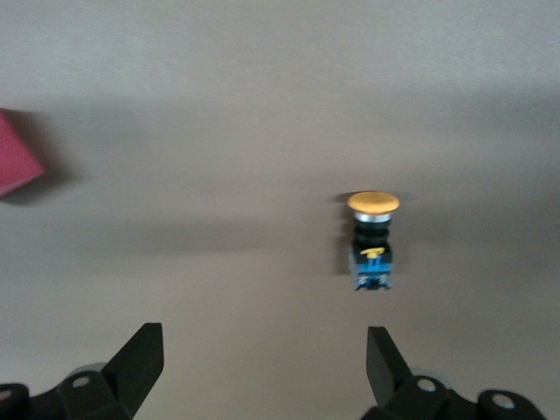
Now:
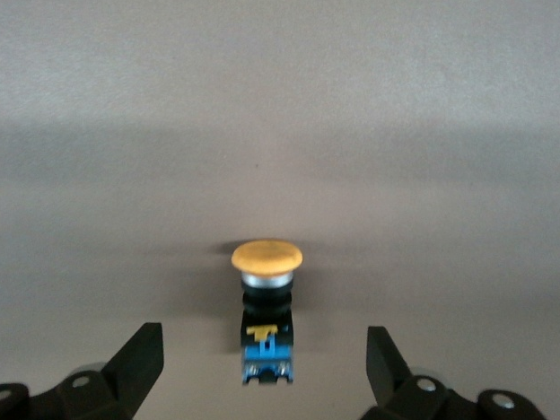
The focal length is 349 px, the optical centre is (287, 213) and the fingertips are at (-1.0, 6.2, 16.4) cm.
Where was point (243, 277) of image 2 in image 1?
[356, 216]
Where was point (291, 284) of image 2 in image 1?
[390, 221]
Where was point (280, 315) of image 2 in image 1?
[382, 242]
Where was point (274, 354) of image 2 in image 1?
[378, 268]
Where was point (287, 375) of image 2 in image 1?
[386, 285]
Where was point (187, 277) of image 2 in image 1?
[312, 218]
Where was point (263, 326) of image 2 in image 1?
[374, 248]
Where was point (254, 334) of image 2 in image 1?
[367, 253]
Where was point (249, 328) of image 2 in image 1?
[364, 249]
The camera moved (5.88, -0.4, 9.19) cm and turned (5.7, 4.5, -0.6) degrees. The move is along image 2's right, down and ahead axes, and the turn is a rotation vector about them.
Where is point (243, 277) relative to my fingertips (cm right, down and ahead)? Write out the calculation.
In image 1: (356, 216)
Lens distortion: small
Corrected for the turn = (356, 216) rotated by (-5.7, -4.5, 0.6) degrees = (328, 251)
Parallax in x = 328 - 243 = 85 px
Pixels from centre = 328 - 287 = 41 px
Depth = (focal length · move right - pixels from centre · move ahead) / parallax = (349 · 5.88 - 41 · 9.19) / 85 = (2052.12 - 376.79) / 85 = 1675.33 / 85 = 19.7 cm
Right of the camera = (x - centre x) · depth / focal length = (243 - 287) · 19.7 / 349 = -2.5 cm
Down from the camera = (y - centre y) · depth / focal length = (277 - 213) · 19.7 / 349 = 3.6 cm
Offset = (right, down, depth) - fingertips = (-2.5, 3.6, 19.7) - (-1.0, 6.2, 16.4) = (-1.5, -2.6, 3.3) cm
Between the fingers? no
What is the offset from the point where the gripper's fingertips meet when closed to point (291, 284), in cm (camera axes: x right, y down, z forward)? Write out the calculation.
In image 1: (390, 221)
Lens distortion: small
Corrected for the turn = (390, 221) rotated by (-5.7, -4.5, 0.6) degrees = (361, 256)
Parallax in x = 361 - 291 = 70 px
Pixels from centre = 361 - 287 = 74 px
Depth = (focal length · move right - pixels from centre · move ahead) / parallax = (349 · 5.88 - 74 · 9.19) / 70 = (2052.12 - 680.06) / 70 = 1372.06 / 70 = 19.6 cm
Right of the camera = (x - centre x) · depth / focal length = (291 - 287) · 19.6 / 349 = 0.2 cm
Down from the camera = (y - centre y) · depth / focal length = (284 - 213) · 19.6 / 349 = 4.0 cm
Offset = (right, down, depth) - fingertips = (0.2, 4.0, 19.6) - (-1.0, 6.2, 16.4) = (1.2, -2.2, 3.2) cm
Between the fingers? no
